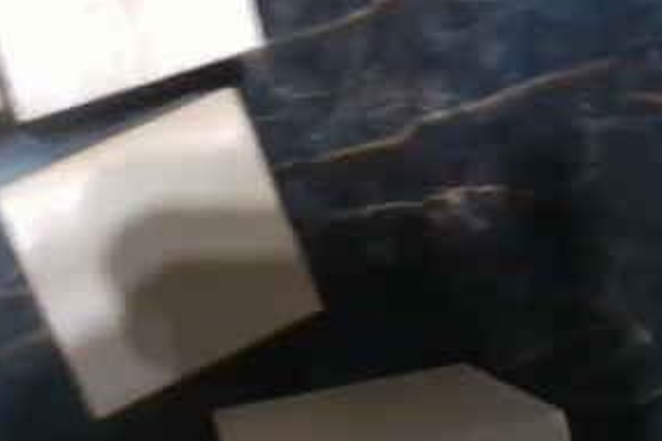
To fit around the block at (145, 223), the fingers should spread 6.0 cm.
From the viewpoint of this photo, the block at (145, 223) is 24.2 cm away.
